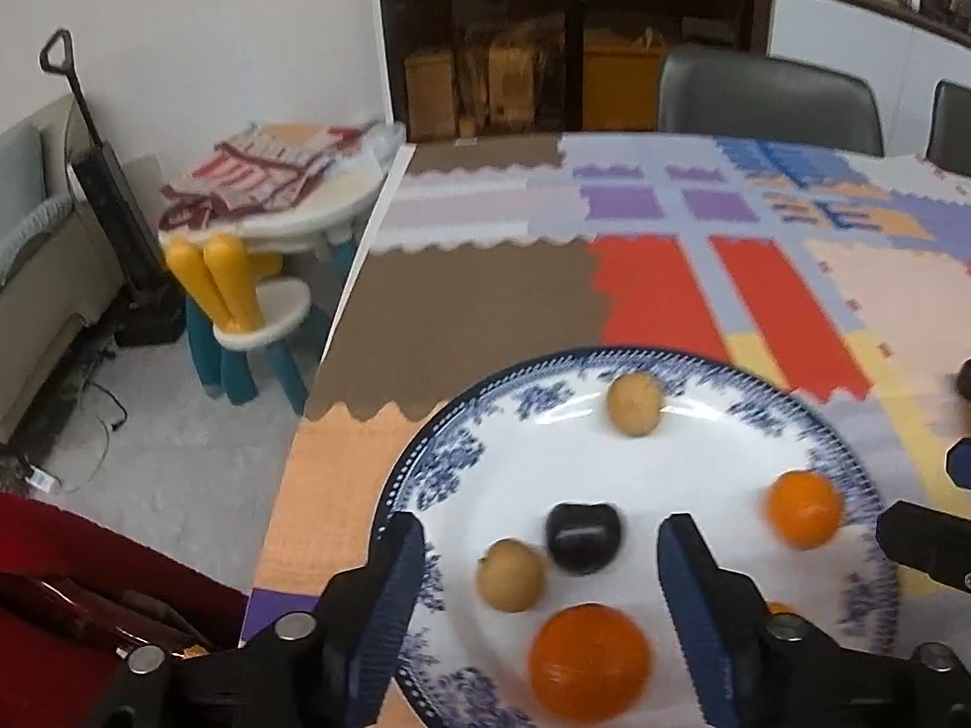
Would pushing the dark plum away from the smaller orange seen at (804, 508) send it rightward in this image?
No
Which piece, left or right, would the smaller orange seen at (804, 508) land in if the picture were sliced top to bottom at a point between the smaller orange seen at (804, 508) and the tan fruit seen at (511, 574)?
Right
